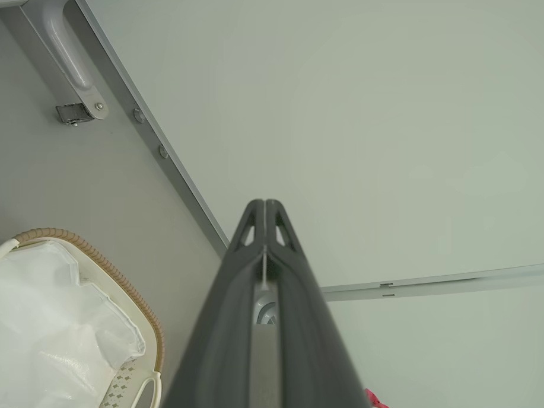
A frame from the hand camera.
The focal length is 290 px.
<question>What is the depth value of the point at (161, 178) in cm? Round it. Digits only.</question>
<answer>75</answer>
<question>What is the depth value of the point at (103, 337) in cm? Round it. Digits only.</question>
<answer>45</answer>
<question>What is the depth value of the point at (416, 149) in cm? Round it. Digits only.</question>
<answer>60</answer>
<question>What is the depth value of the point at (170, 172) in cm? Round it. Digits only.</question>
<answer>79</answer>
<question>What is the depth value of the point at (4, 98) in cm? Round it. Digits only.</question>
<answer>43</answer>
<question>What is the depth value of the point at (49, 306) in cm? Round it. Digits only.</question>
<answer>38</answer>
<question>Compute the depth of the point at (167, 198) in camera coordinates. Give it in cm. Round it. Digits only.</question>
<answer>76</answer>
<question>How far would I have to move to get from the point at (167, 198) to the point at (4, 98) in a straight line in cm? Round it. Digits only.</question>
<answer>40</answer>
